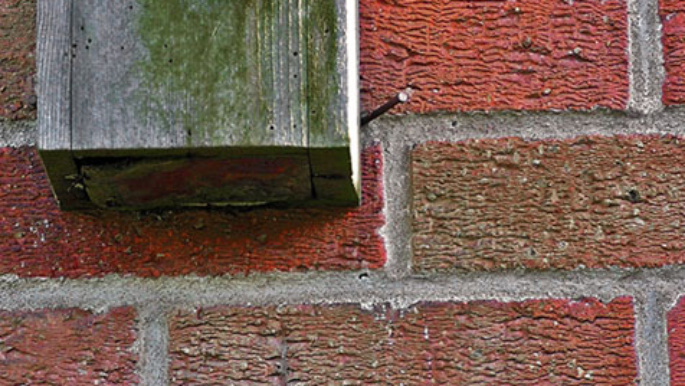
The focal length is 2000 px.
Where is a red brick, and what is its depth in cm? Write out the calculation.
Location: (407, 350)
Edge pixels: (170, 355), (632, 350)
Apparent size = √((632 - 170)² + (355 - 350)²) = 462 px
Physical size ≈ 20.5 cm
Depth = focal length × physical size / apparent size = 2000 × 20.5 / 462 = 88.7 cm
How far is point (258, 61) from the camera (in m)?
0.82
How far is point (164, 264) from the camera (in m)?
0.89
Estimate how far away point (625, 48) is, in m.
0.91
